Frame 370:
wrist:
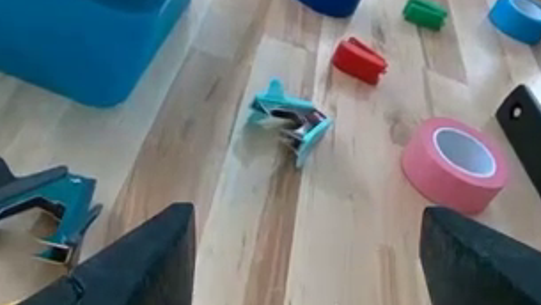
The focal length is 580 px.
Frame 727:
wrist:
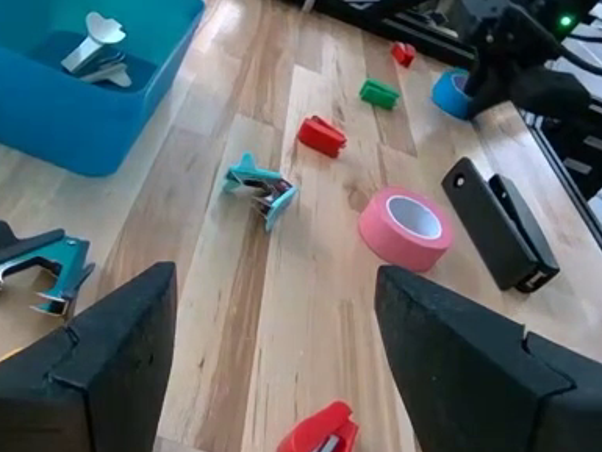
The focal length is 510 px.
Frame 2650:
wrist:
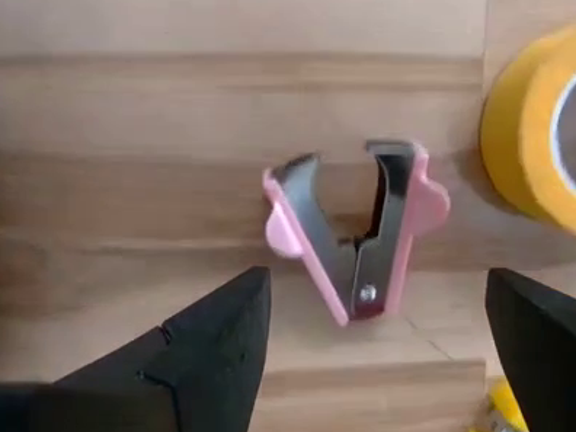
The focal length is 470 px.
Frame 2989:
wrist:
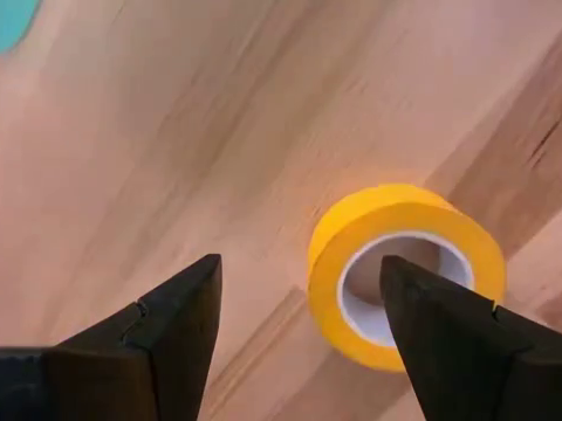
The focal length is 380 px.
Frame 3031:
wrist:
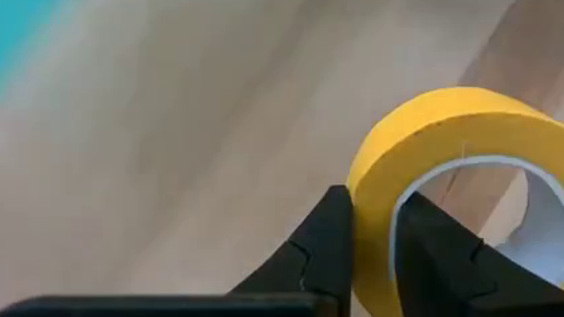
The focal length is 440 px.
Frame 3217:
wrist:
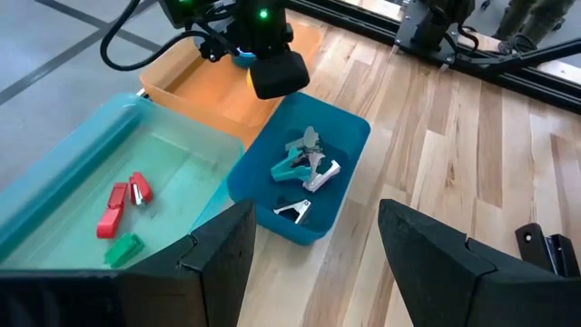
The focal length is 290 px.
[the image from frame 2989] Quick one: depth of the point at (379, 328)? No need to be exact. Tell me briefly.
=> The camera is 13 cm from the point at (379, 328).
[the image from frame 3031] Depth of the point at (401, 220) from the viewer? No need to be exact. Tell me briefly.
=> The depth is 9 cm.
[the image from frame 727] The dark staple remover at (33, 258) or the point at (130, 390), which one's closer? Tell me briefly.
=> The point at (130, 390), it seems.
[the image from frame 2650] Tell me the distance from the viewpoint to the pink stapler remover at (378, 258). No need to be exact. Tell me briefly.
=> Roughly 14 cm from the viewpoint.
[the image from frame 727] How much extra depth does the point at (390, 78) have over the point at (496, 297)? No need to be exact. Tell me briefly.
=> Around 24 cm deeper.
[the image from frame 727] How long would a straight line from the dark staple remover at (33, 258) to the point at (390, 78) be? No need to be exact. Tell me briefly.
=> roughly 50 cm
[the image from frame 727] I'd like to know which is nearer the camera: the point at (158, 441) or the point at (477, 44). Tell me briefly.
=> The point at (158, 441) is nearer the lens.
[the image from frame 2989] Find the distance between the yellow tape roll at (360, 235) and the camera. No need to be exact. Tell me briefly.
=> It's roughly 12 cm from the lens.
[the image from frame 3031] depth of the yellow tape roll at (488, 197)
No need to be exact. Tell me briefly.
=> The camera is 18 cm from the yellow tape roll at (488, 197).
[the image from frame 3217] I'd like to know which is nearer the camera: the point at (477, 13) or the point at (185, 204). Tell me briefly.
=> The point at (185, 204) sits closer.
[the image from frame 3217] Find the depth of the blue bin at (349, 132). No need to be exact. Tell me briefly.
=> Roughly 43 cm.
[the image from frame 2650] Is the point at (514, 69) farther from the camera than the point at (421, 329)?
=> no
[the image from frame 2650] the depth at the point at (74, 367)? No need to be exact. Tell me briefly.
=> Depth: 16 cm.
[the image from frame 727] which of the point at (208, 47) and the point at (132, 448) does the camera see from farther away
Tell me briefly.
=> The point at (208, 47) is farther.
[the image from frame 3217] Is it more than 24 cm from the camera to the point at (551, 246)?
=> yes
